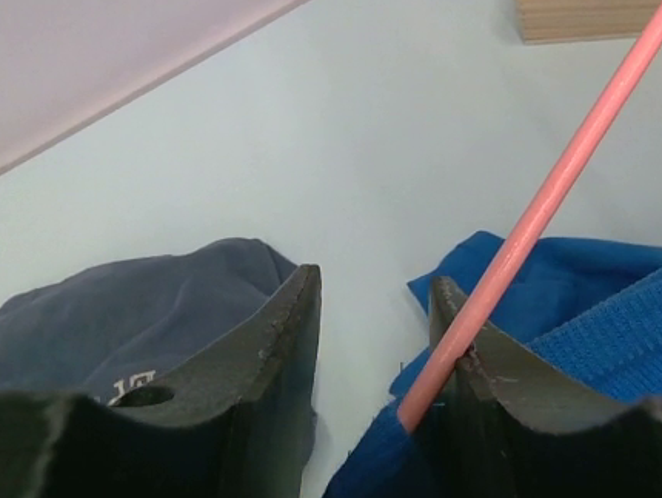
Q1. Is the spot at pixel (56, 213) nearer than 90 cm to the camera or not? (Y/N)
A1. Y.

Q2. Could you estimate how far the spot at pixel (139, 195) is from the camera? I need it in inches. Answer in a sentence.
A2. The z-distance from the camera to the spot at pixel (139, 195) is 22.6 in.

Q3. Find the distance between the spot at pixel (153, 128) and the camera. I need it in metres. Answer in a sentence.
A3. From the viewpoint of this photo, the spot at pixel (153, 128) is 0.615 m away.

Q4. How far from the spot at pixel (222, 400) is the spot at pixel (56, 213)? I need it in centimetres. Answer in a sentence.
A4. A string stretched from the spot at pixel (56, 213) to the spot at pixel (222, 400) would measure 60.1 cm.

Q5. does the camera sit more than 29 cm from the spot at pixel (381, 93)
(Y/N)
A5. Y.

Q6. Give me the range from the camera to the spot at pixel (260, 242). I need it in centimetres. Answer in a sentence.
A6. From where the picture was taken, the spot at pixel (260, 242) is about 44.9 cm away.

